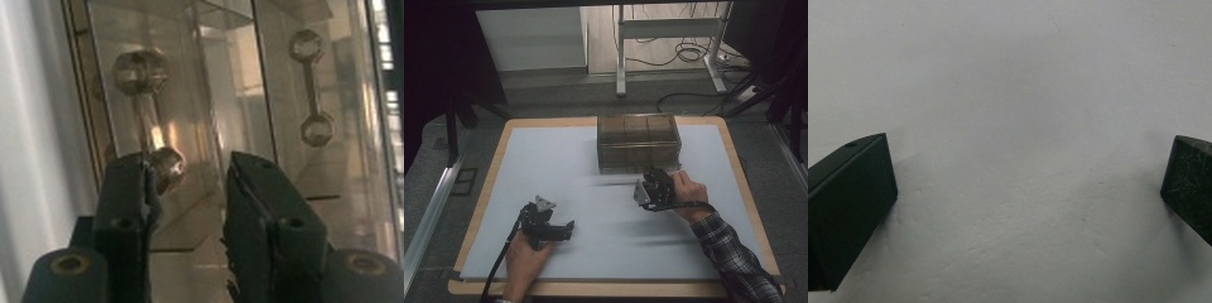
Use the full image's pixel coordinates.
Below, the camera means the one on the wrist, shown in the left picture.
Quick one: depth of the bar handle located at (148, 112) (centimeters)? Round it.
12

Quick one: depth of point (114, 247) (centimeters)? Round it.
8

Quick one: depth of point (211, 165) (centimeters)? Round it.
12

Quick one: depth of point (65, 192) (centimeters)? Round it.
16

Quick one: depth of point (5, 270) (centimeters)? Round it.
13

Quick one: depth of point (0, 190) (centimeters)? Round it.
14

